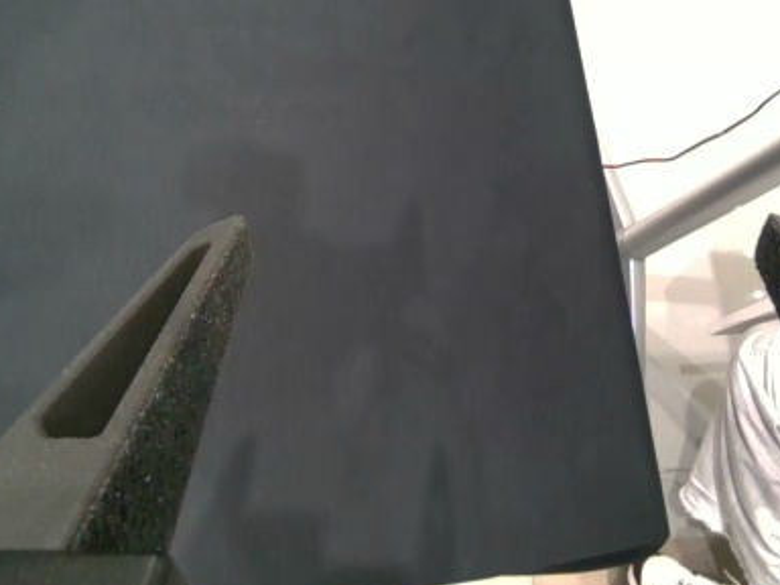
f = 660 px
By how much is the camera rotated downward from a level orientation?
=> roughly 70°
